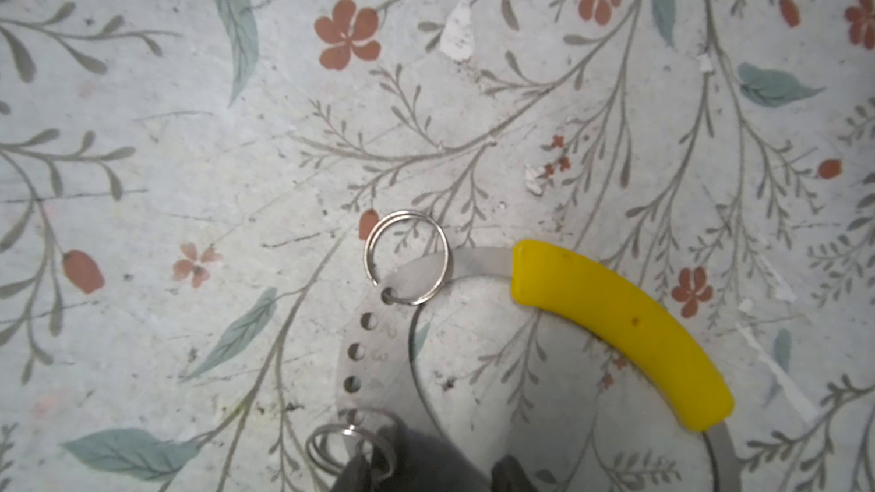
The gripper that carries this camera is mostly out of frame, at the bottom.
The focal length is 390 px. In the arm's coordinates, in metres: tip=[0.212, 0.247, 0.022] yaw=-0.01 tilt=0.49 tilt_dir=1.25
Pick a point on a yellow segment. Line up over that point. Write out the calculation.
Yellow segment: at (561, 282)
Spot straight below the gripper: (421, 450)
Offset right in the picture ≈ 0.039 m
Offset up in the picture ≈ 0.043 m
Picture right, in the arm's axes = (cos(yaw), sin(yaw)) = (cos(-0.01), sin(-0.01)) = (1.000, -0.010)
Picture up, in the arm's axes = (-sin(yaw), cos(yaw)) = (0.010, 1.000)
Move = offset right * picture right + offset up * picture up = 0.039 * (1.000, -0.010) + 0.043 * (0.010, 1.000) = (0.039, 0.043) m
Goal = tip + move = (0.212, 0.247) + (0.039, 0.043) = (0.251, 0.290) m
Length of the move = sqrt(0.039^2 + 0.043^2) = 0.058 m
Lined up already (within 0.02 m)? 0.058 >= 0.02, so no
